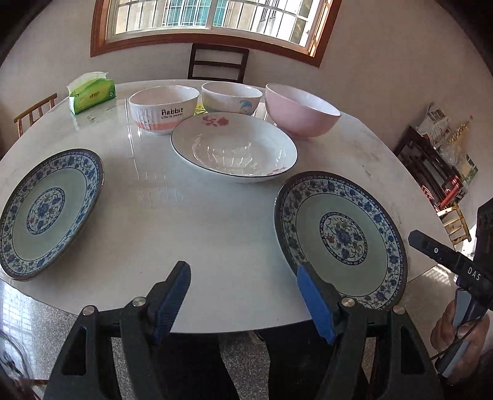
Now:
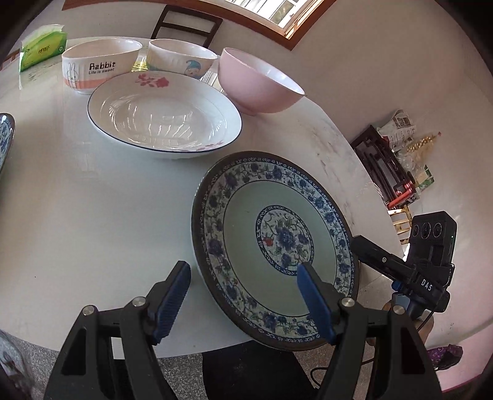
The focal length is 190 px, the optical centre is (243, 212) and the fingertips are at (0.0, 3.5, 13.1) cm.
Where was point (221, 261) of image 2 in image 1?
[297, 252]
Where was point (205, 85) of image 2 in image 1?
[260, 121]
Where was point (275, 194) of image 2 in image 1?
[331, 203]
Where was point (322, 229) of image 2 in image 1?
[372, 228]
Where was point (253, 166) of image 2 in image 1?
[312, 182]
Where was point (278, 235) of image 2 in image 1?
[337, 234]
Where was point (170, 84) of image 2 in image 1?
[230, 123]
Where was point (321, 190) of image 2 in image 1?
[368, 196]
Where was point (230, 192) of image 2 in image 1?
[298, 204]
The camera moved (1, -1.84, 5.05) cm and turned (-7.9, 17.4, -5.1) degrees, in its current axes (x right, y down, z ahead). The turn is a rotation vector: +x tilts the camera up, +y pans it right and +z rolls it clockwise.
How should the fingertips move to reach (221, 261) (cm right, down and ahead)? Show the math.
Match in image 1: (297, 252)
Lens distortion: small
Without the rotation = (297, 252) rotated by (7.9, -17.4, 5.1) degrees = (235, 226)
Disparity in y = 226 - 261 = -35 px
Pixels from centre = 226 - 212 = 14 px
Depth = (focal length * move down - pixels from centre * move ahead) / disparity = (190 * (-1.84) - 14 * 5.05) / (-35) = (-349.6 - 70.7) / (-35) = -420.3 / (-35) = 12.0 cm
Right of the camera = (x - centre x) * depth / focal length = (221 - 243) * 12.0 / 190 = -1.4 cm
Down from the camera = (y - centre y) * depth / focal length = (261 - 212) * 12.0 / 190 = 3.1 cm
Offset = (right, down, depth) - fingertips = (-1.4, 3.1, 12.0) - (0.0, 3.5, 13.1) = (-1.4, -0.4, -1.1) cm
Between the fingers? yes
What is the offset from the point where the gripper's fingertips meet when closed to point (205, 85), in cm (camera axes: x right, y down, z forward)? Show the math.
Match in image 1: (260, 121)
Lens distortion: too large to triangulate
Depth ~ 21.1 cm
Right of the camera ~ -5.1 cm
Down from the camera ~ -17.3 cm
Offset = (right, down, depth) - fingertips = (-5.1, -17.3, 21.1) - (0.0, 3.5, 13.1) = (-5.1, -20.8, 8.0) cm
Between the fingers? no
